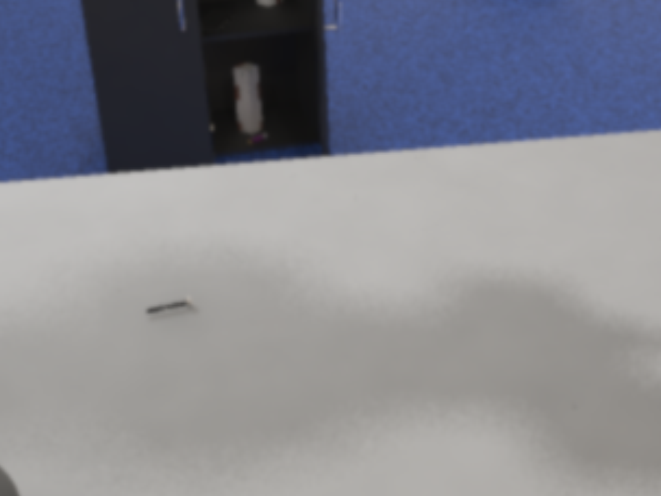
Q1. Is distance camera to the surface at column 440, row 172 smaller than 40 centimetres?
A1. No

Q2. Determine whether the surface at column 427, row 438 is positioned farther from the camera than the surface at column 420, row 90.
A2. No

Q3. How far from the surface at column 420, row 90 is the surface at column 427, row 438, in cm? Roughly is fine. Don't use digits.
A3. Two hundred forty-four centimetres

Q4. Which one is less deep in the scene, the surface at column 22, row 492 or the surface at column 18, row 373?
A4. The surface at column 22, row 492

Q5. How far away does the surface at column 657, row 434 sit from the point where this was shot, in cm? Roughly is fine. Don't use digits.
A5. Fifty-five centimetres

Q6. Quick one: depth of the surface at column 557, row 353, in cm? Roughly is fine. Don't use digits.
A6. Sixty-one centimetres

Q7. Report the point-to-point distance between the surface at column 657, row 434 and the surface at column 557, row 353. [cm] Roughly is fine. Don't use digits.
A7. Eight centimetres

